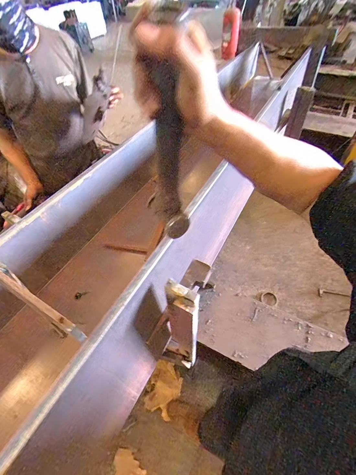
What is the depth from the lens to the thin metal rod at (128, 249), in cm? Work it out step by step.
Edges: (104, 245), (147, 252)
True size across the line of sight ≈ 14.8 cm
Size in the image = √((147 - 104)² + (252 - 245)²) = 44 px
Focal length ≈ 240 px
Distance = focal length · true size / size in the image = 240 · 14.8 / 44 = 80.7 cm
